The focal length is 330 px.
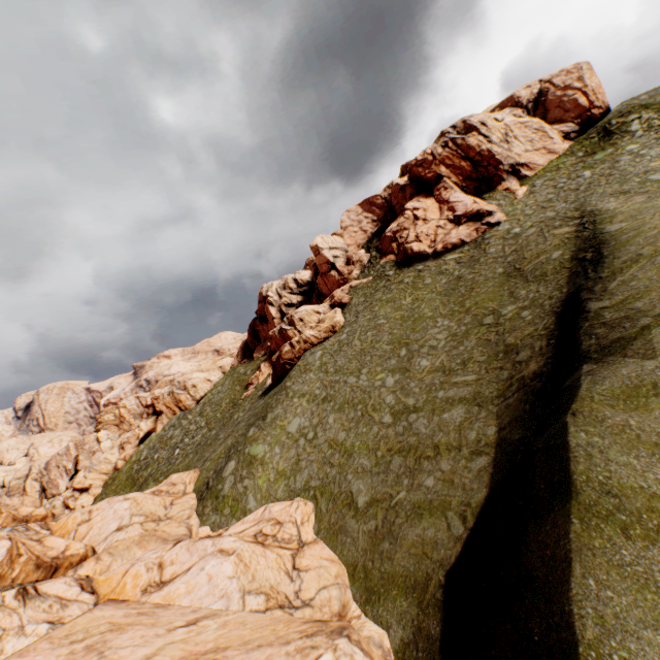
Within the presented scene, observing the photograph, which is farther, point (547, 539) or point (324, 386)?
point (324, 386)

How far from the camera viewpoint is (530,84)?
44000 mm

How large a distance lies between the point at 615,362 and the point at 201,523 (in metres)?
26.5

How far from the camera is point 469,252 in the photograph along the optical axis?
3519 centimetres

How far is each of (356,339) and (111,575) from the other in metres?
24.4

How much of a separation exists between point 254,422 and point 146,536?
12.7m

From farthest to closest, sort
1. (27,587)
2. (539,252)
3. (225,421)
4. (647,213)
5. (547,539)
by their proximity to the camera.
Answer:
(225,421) → (539,252) → (647,213) → (27,587) → (547,539)

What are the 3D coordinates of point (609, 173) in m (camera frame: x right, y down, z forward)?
(26.17, -14.60, 30.84)

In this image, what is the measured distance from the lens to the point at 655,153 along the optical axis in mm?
29938

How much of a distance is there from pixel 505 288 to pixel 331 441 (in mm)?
18129

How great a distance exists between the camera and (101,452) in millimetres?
62719

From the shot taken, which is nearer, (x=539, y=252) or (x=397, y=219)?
(x=539, y=252)

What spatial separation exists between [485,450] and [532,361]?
5357 millimetres

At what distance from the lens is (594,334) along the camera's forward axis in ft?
44.2

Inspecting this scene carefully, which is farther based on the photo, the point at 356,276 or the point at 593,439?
the point at 356,276

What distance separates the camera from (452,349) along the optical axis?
80.9ft

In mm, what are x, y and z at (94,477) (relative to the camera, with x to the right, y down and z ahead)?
(-39697, 24930, 55594)

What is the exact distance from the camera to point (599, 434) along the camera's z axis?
8992mm

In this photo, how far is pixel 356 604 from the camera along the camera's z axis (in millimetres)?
13625

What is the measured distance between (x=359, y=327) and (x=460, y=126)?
30.7m

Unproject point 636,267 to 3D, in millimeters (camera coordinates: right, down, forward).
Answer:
(14163, -2880, 15234)

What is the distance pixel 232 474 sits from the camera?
86.8 feet

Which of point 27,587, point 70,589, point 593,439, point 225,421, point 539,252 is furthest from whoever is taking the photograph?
point 225,421
